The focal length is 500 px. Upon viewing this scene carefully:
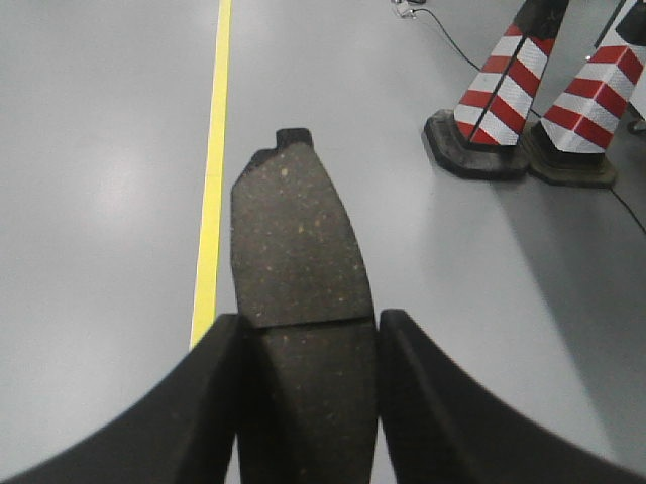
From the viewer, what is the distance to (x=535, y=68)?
1.64m

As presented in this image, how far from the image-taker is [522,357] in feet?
4.40

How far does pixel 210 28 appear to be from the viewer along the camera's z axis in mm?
2249

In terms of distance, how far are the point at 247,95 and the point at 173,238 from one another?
780mm

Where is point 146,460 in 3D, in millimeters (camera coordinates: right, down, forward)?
(-24, 36, 75)

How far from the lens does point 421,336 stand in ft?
0.38

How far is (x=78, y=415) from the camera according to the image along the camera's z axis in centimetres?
105.2

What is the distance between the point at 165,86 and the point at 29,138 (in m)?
0.52

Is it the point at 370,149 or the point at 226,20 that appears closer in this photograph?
the point at 370,149

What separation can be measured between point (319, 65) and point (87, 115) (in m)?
0.99

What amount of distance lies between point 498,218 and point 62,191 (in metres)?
1.39

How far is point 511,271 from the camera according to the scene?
1.54 metres

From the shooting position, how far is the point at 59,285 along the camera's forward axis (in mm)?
1248

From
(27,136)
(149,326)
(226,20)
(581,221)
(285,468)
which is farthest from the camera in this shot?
(226,20)

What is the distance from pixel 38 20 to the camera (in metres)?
2.08

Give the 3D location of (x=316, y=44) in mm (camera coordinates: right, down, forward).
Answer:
(23, -816, 2309)

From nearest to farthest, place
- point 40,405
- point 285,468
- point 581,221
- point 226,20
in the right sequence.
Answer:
point 285,468 → point 40,405 → point 581,221 → point 226,20

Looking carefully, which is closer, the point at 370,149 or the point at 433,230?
the point at 433,230

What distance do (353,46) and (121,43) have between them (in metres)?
1.03

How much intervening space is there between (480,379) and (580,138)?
1.08 metres

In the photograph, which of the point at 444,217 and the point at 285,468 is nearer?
the point at 285,468

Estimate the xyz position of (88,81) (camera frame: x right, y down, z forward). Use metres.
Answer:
(-0.823, -0.515, 1.846)

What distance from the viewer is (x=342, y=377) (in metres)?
0.12
